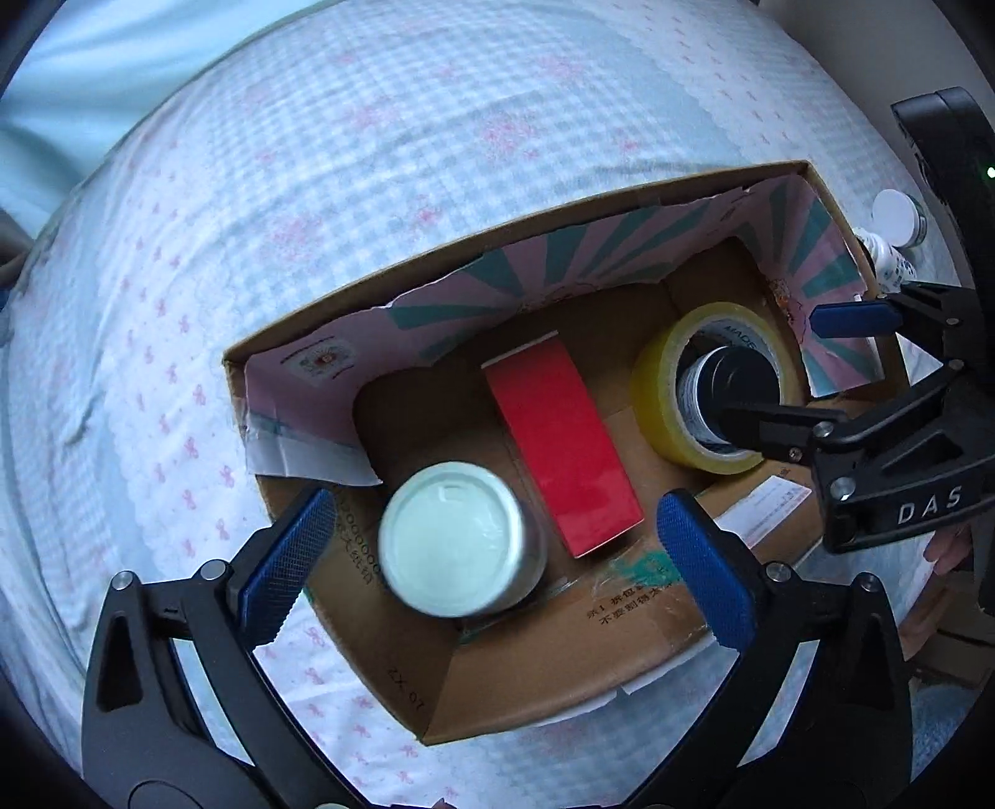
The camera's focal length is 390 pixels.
<question>Width of the red carton please.</question>
<answer>4.2 centimetres</answer>
<question>What depth would a depth sensor at the camera report for the black-capped bottle?</question>
<answer>17.3 centimetres</answer>
<question>Which is farther away in this picture, the box or the checked bedspread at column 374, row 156?</question>
<answer>the checked bedspread</answer>
